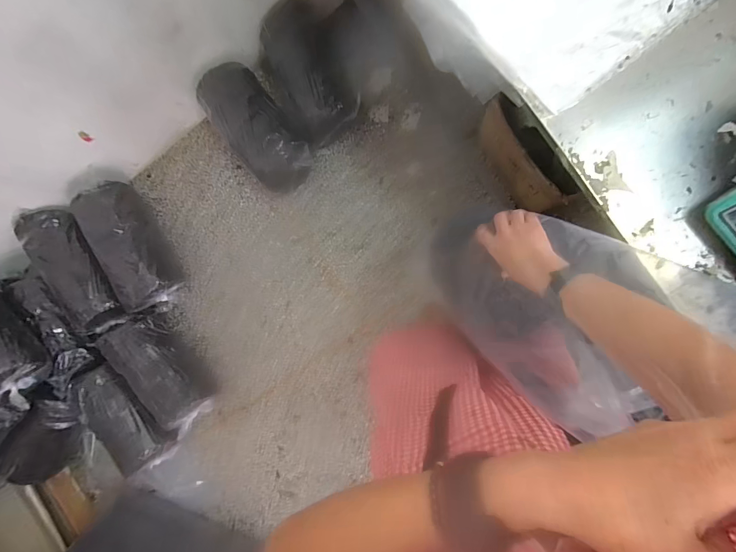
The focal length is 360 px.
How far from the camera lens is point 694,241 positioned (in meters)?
0.535

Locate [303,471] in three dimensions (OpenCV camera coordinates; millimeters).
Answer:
(-239, 724, 1331)

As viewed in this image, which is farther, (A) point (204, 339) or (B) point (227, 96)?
(A) point (204, 339)

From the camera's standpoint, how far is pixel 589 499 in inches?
7.50

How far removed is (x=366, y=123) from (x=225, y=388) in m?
1.097

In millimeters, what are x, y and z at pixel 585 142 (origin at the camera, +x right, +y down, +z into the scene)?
(334, -205, 552)

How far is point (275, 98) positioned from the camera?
4.209 feet

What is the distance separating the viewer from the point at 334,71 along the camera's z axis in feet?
4.130

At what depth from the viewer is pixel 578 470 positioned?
0.651 ft

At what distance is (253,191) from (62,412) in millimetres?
1009

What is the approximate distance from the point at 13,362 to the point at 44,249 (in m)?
0.367

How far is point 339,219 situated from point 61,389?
1.092m

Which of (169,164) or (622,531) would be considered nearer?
(622,531)

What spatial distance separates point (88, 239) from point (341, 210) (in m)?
0.845

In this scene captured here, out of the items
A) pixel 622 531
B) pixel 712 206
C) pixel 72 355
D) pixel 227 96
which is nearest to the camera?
pixel 622 531

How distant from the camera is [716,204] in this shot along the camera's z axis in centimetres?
49.7

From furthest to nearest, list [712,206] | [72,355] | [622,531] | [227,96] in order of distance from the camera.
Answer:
[72,355] > [227,96] > [712,206] > [622,531]

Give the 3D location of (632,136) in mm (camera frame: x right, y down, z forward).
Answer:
(400, -211, 544)

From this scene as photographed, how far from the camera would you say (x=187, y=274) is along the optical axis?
133.3 cm

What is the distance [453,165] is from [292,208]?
582mm

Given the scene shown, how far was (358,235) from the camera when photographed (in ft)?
4.173

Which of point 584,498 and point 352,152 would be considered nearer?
point 584,498

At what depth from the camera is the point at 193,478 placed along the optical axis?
135.0cm
